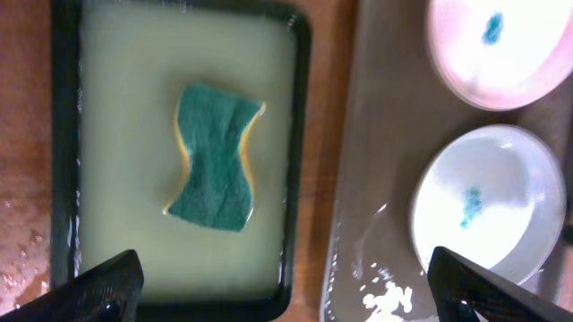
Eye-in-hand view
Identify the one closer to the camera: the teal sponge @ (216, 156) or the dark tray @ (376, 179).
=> teal sponge
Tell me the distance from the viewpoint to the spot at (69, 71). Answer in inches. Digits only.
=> 8.6
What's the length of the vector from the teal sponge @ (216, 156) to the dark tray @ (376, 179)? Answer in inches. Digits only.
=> 6.5
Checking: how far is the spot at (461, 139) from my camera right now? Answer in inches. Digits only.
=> 12.4
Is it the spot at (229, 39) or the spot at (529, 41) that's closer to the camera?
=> spot at (229, 39)
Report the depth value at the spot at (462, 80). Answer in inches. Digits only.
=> 12.1
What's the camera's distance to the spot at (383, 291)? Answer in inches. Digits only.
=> 12.5
